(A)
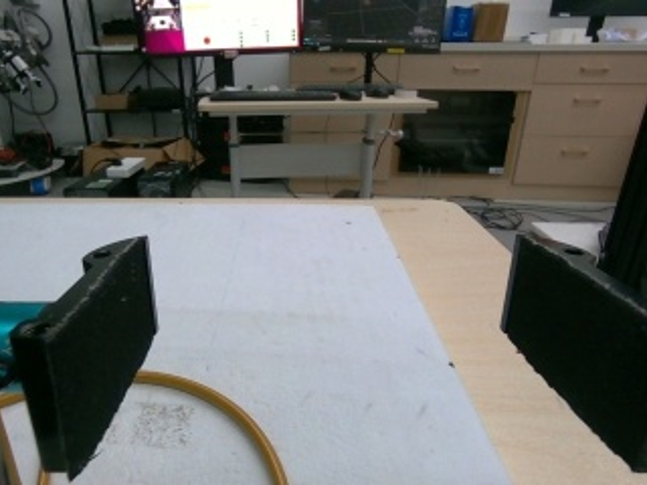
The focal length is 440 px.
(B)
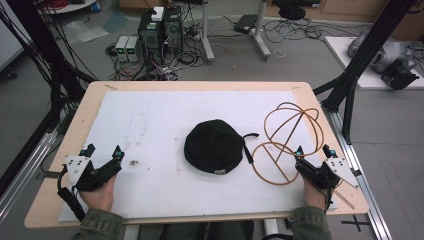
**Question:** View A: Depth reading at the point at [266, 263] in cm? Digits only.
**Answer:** 31.8

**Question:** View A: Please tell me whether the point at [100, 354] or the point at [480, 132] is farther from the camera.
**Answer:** point at [480, 132]

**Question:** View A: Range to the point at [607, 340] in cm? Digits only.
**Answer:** 7.9

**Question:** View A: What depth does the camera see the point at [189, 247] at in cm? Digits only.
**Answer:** 34.2

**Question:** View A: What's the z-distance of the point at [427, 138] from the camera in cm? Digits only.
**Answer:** 264.9

